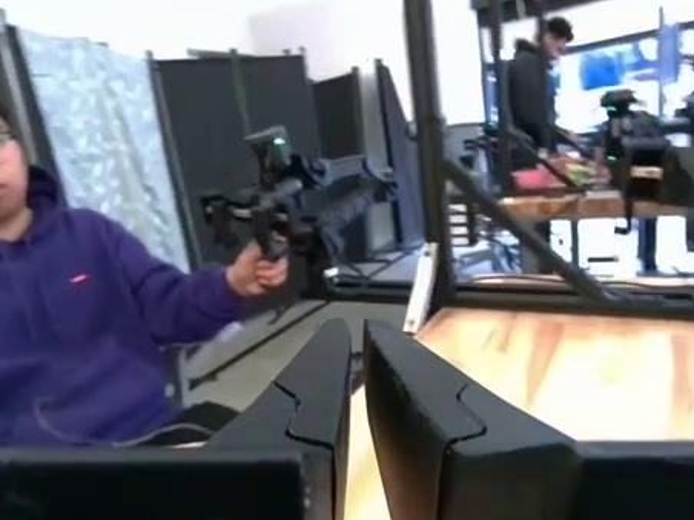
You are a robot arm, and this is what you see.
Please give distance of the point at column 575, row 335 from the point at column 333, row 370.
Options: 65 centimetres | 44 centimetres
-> 65 centimetres
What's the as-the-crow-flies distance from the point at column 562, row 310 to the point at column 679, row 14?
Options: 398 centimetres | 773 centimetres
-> 398 centimetres
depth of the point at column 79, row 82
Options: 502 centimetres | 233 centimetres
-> 233 centimetres
